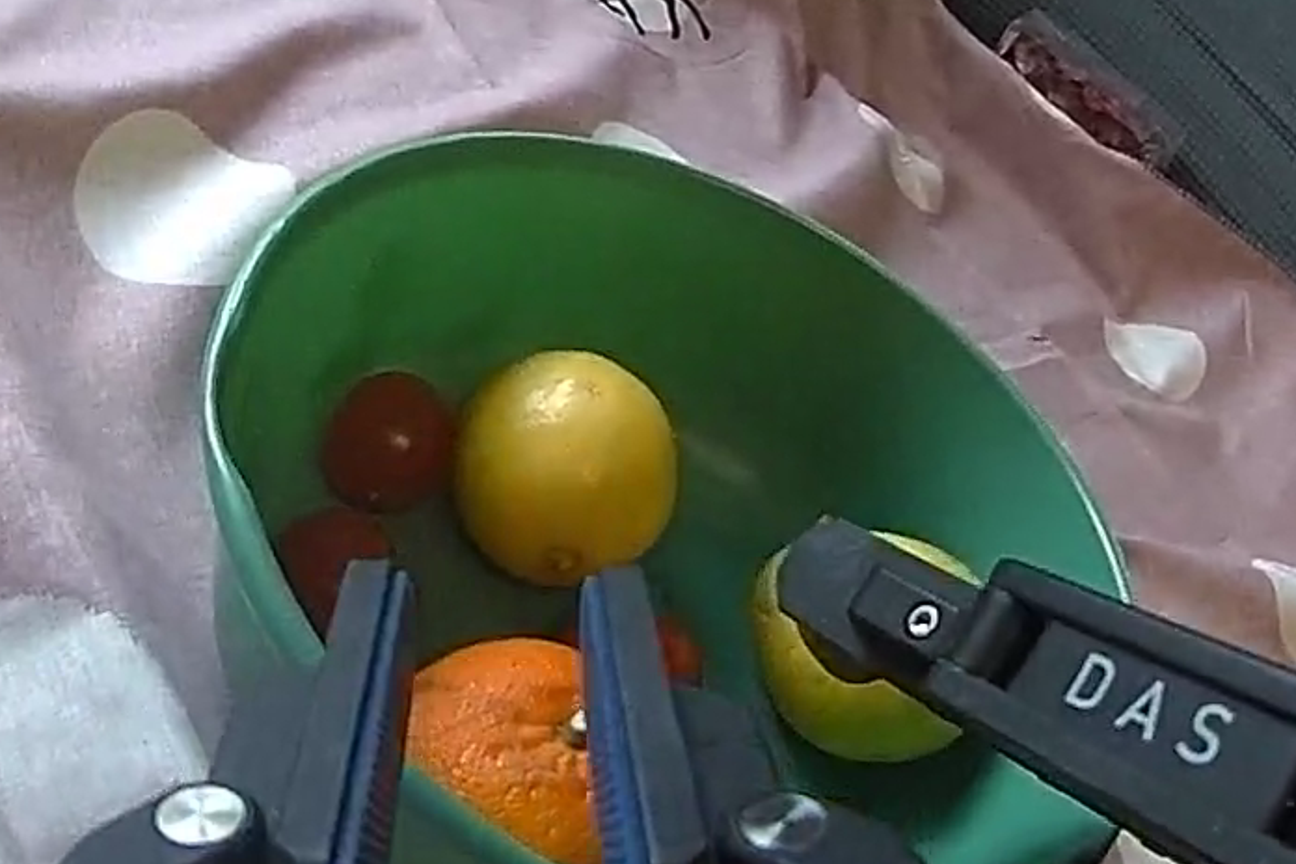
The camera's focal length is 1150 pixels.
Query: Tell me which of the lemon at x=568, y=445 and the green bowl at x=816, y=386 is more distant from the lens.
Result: the green bowl
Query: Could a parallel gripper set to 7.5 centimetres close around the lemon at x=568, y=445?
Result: yes
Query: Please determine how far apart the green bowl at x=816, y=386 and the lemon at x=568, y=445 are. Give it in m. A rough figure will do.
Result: 0.09 metres
